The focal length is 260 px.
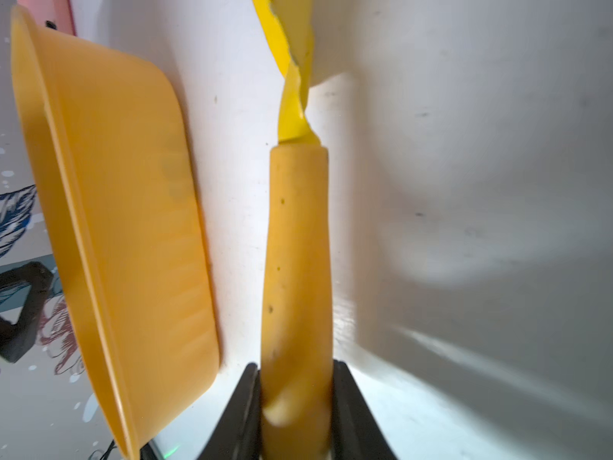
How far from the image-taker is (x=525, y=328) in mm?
70

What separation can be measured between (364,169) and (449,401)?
0.075 metres

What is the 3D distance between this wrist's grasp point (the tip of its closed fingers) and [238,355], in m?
0.086

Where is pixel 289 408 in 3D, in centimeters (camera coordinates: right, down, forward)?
(-0.5, 4.6, 7.1)

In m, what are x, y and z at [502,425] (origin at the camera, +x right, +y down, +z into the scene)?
(0.056, 0.053, 0.078)

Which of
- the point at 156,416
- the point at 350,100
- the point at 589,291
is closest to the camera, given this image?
the point at 589,291

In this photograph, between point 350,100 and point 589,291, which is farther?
point 350,100

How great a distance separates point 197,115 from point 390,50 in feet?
0.361

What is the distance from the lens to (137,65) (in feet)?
0.419

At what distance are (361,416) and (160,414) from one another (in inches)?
5.16

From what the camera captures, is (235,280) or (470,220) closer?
(470,220)

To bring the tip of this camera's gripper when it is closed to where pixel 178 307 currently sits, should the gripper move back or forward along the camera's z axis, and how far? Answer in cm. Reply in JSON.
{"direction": "forward", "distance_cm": 4.9}

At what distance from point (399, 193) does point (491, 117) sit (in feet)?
0.089

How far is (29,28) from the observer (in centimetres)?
9.7

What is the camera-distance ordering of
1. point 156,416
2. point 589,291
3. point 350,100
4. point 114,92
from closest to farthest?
point 589,291
point 350,100
point 114,92
point 156,416

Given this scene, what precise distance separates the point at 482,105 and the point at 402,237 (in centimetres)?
3.8

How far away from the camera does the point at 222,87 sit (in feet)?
0.403

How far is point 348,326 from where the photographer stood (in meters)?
0.106

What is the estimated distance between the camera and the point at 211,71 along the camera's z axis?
4.95 inches

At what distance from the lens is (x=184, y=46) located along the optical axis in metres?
0.137

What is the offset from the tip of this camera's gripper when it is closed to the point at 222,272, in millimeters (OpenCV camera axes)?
(-47, -25, 63)

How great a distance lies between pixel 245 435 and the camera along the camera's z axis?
65 mm

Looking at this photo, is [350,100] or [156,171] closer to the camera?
[350,100]

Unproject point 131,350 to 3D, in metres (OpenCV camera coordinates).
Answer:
(-0.088, 0.056, 0.124)

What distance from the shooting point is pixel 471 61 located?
6.4 cm

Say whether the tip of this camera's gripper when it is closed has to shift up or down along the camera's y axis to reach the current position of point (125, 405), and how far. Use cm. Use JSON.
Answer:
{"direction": "down", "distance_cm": 3.2}
